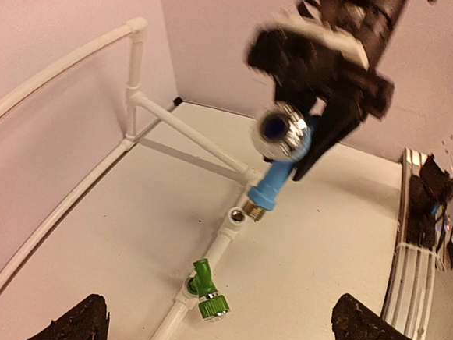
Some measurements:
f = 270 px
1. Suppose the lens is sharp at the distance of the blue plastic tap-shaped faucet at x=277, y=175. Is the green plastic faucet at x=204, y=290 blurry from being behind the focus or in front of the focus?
Behind the focus
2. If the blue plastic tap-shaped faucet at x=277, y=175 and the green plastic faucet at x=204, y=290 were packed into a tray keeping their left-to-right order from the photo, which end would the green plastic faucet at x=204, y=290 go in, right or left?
Left
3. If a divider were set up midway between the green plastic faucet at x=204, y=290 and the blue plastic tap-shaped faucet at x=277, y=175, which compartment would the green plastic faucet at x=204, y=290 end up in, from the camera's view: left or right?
Left
